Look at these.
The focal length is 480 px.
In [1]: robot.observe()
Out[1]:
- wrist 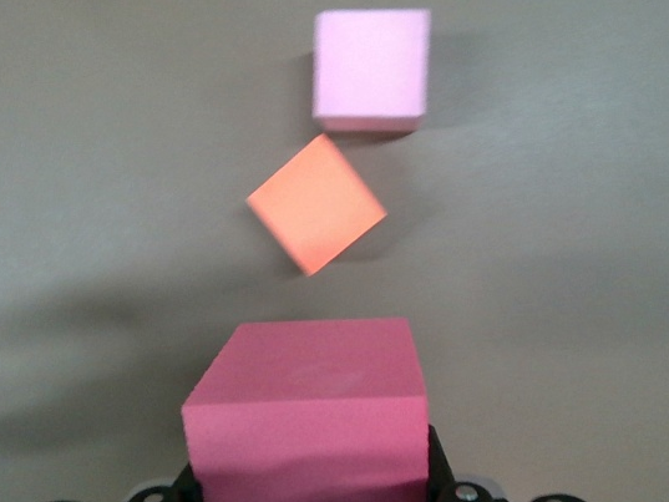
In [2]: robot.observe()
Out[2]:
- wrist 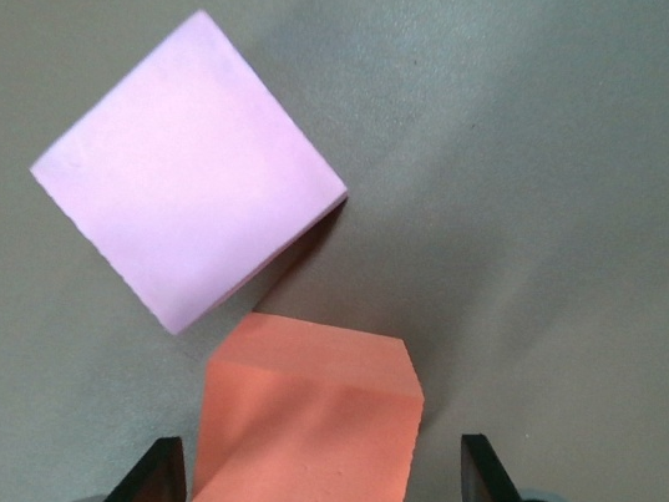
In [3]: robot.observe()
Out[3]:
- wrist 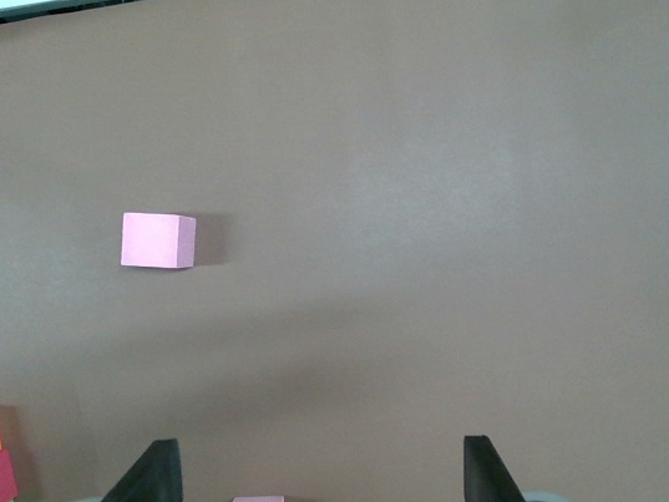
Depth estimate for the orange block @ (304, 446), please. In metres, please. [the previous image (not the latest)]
0.133

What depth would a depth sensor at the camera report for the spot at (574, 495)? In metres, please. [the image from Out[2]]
0.193

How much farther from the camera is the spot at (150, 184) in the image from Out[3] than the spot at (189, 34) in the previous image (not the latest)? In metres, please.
0.480

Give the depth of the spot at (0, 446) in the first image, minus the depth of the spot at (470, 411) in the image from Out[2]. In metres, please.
0.205

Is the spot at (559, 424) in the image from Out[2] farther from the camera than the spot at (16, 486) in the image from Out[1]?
No

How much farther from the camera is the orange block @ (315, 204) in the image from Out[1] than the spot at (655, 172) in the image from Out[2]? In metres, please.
0.111

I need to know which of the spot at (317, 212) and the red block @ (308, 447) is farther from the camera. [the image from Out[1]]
spot at (317, 212)

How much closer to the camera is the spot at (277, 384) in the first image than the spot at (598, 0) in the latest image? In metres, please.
0.446

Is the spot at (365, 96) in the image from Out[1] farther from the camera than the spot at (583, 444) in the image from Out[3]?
No

